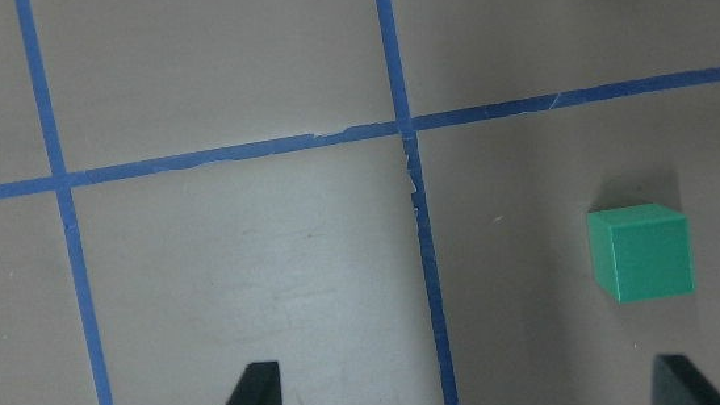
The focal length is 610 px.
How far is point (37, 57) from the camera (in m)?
0.406
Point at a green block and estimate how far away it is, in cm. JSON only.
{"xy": [640, 246], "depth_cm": 36.7}
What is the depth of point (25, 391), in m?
0.422
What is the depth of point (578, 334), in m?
0.424
